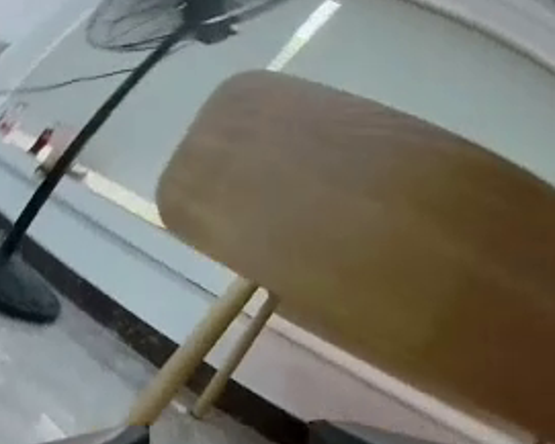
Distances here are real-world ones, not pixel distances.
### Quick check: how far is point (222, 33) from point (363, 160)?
A string stretched from point (222, 33) to point (363, 160) would measure 1017 millimetres.

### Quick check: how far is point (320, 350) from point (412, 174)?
A string stretched from point (320, 350) to point (412, 174) would measure 808 millimetres.

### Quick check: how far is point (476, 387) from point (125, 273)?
A string stretched from point (476, 387) to point (125, 273) would measure 1044 millimetres.

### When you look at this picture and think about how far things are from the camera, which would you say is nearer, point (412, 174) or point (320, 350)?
Out of point (412, 174) and point (320, 350), closest to the camera is point (412, 174).

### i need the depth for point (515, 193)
From the lens, point (515, 193) is about 141 millimetres away.

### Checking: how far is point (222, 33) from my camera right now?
Point (222, 33) sits 960 millimetres from the camera.

